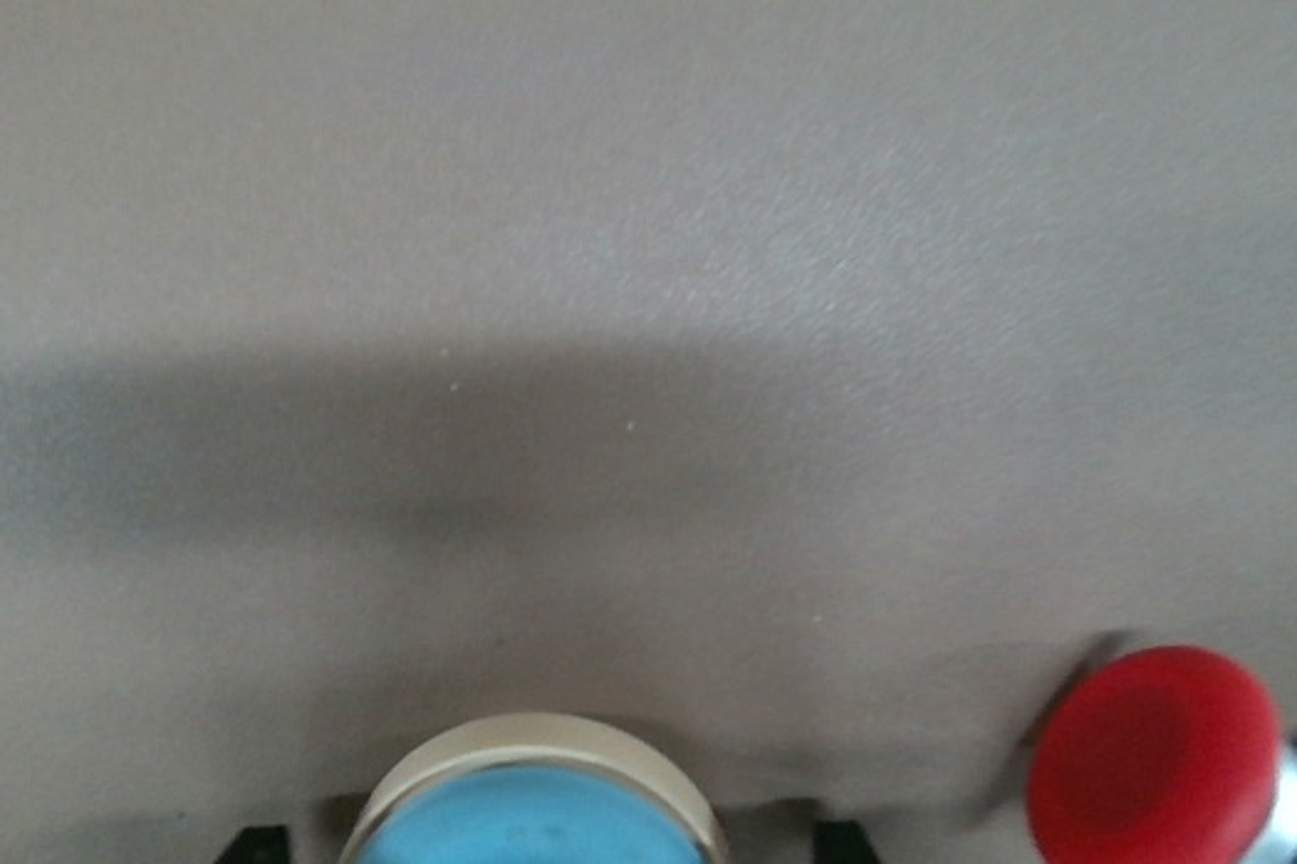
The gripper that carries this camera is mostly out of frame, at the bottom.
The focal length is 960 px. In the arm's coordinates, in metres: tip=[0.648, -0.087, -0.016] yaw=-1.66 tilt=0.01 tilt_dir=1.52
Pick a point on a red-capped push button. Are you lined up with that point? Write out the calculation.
Red-capped push button: at (1149, 786)
Spot straight below the gripper: (551, 847)
Offset right in the image ≈ 0.083 m
Offset up in the image ≈ 0.025 m
Image right, in the arm's axes = (cos(yaw), sin(yaw)) = (cos(-1.66), sin(-1.66)) = (-0.089, -0.996)
Image up, in the arm's axes = (-sin(yaw), cos(yaw)) = (0.996, -0.089)
Move = offset right · image right + offset up · image up = 0.083 · (-0.089, -0.996) + 0.025 · (0.996, -0.089) = (0.018, -0.085) m
New position = tip + move = (0.648, -0.087) + (0.018, -0.085) = (0.666, -0.172) m
Distance to move = √(0.018² + (-0.085)²) = 0.087 m
Lined up (within 0.02 m)? 0.087 ≥ 0.02, so no
